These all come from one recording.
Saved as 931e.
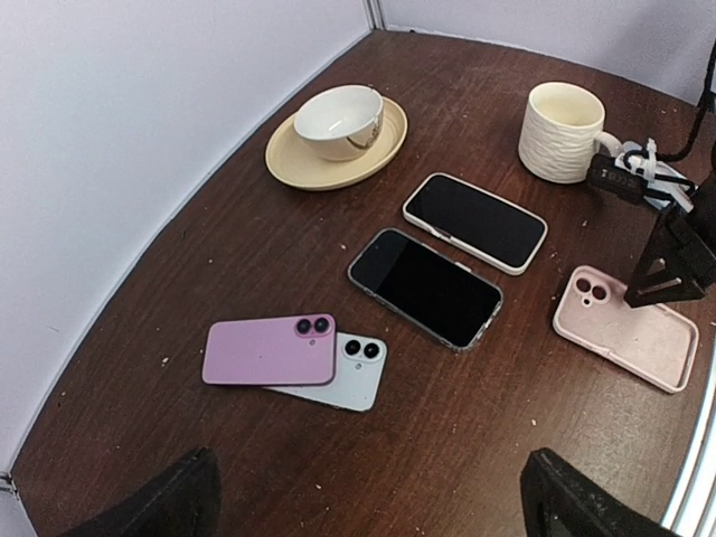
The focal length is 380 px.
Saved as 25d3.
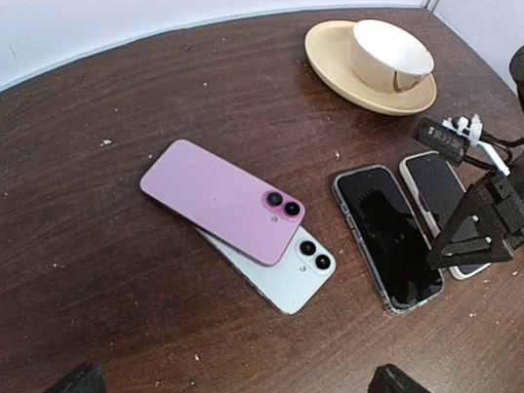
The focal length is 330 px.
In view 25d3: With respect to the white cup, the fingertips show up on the left side of the frame.
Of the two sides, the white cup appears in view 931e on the right.
